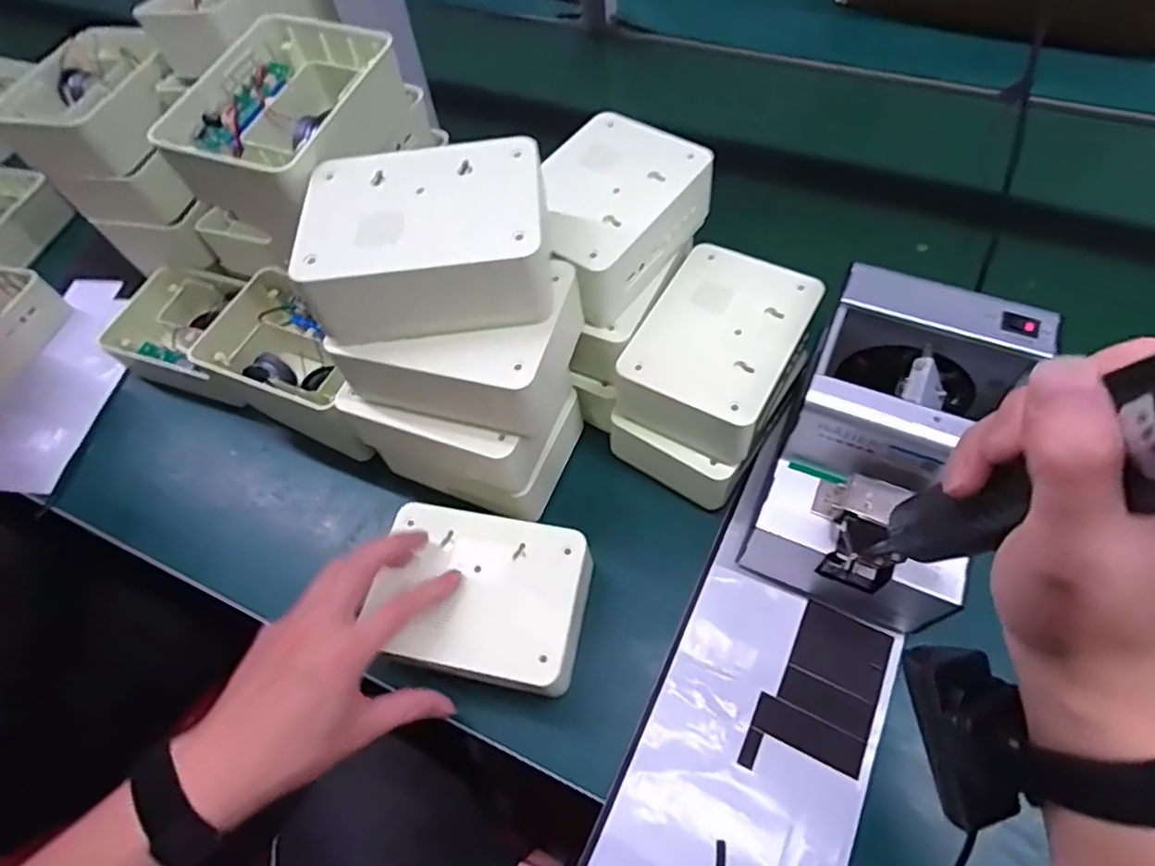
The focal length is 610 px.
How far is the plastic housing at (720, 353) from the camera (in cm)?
44.8
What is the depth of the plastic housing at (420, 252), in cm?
36.7
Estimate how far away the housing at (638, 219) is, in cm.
44.5
